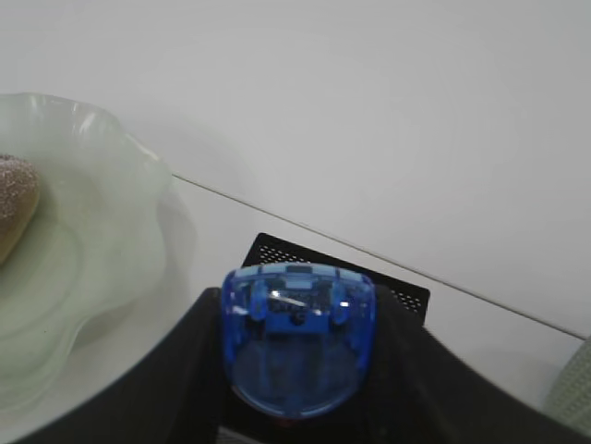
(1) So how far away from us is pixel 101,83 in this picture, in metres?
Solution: It's 0.412 m away.
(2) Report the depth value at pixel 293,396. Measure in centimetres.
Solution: Somewhere near 11.3 cm.
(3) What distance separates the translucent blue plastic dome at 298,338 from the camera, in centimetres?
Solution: That's 10.7 cm.
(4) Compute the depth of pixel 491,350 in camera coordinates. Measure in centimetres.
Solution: Roughly 27.5 cm.
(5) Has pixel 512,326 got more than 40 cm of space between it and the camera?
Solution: no
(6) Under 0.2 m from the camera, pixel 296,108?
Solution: no
